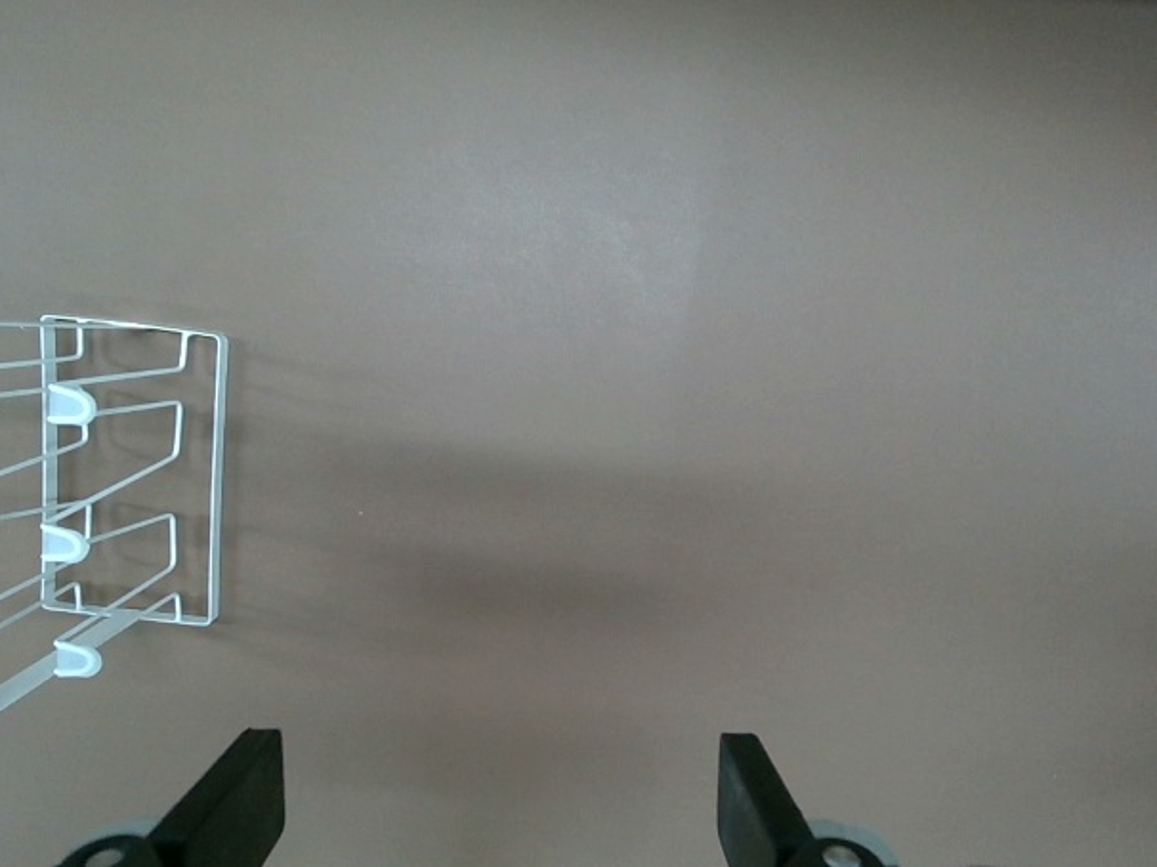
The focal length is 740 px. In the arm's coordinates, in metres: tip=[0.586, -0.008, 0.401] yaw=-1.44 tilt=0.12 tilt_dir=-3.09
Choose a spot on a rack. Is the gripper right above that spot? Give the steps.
Rack: at (81, 545)
Spot straight below the gripper: (543, 439)
Gap right in the image ≈ -0.259 m
Gap up in the image ≈ -0.030 m
Image right, in the arm's axes = (cos(yaw), sin(yaw)) = (cos(-1.44), sin(-1.44)) = (0.130, -0.991)
Image up, in the arm's axes = (-sin(yaw), cos(yaw)) = (0.991, 0.130)
Move = gap right * image right + gap up * image up = -0.259 * (0.130, -0.991) + (-0.030) * (0.991, 0.130) = (-0.063, 0.253) m
Target = tip + move = (0.586, -0.008) + (-0.063, 0.253) = (0.523, 0.245) m
Length of the move = sqrt((-0.063)^2 + 0.253^2) = 0.261 m
Lined up (within 0.02 m)? 0.261 >= 0.02, so no
